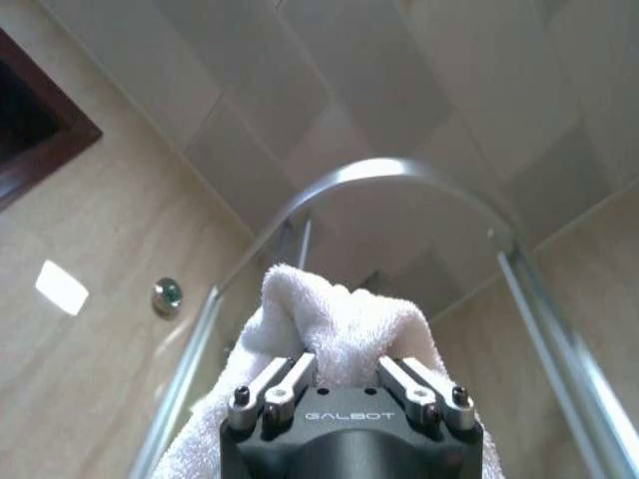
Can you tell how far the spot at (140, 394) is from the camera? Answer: 82 centimetres
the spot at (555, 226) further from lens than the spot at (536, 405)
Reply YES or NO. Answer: YES
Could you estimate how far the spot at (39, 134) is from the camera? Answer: 95 centimetres
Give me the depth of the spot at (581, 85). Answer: 103 centimetres
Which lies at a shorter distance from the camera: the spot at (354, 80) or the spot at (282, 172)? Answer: the spot at (354, 80)
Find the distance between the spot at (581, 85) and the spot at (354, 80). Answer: 73 centimetres
